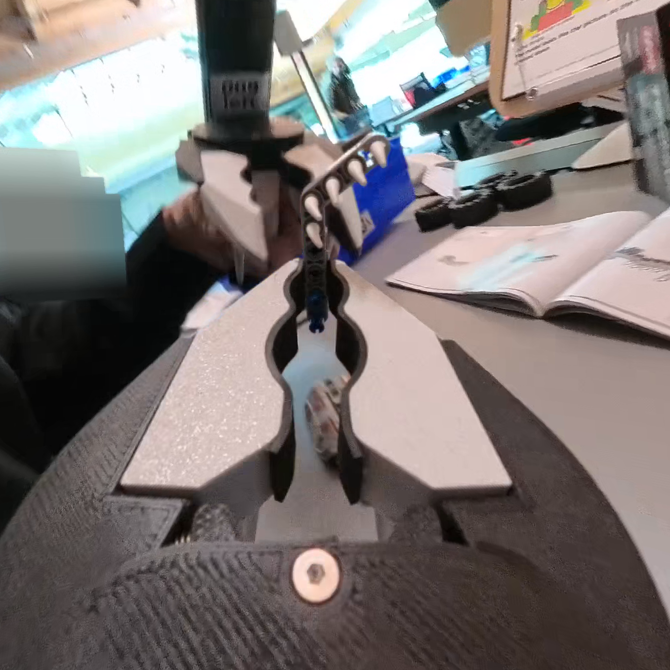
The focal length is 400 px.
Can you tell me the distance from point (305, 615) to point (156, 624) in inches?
0.67

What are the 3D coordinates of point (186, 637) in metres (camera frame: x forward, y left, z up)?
(0.047, 0.017, -0.033)

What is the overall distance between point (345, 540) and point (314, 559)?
158mm

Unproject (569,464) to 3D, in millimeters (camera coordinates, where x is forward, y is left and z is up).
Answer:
(72, -39, -21)

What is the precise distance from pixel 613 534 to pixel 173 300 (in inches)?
13.37

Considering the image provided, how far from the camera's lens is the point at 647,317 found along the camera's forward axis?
8.50 inches

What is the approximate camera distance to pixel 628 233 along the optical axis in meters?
0.293

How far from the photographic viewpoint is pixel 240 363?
8.7 centimetres

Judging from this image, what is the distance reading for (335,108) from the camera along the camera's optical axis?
388.1cm

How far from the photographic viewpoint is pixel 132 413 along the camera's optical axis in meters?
0.075

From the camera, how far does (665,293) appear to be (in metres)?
0.222

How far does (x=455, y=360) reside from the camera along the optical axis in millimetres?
91

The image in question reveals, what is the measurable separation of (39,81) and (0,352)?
5.582 m

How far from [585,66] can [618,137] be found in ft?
0.522

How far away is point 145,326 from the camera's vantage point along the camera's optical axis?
1.139ft

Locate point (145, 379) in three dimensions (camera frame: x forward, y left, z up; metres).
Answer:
(0.082, 0.040, -0.009)

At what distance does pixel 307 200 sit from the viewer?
11.5 cm
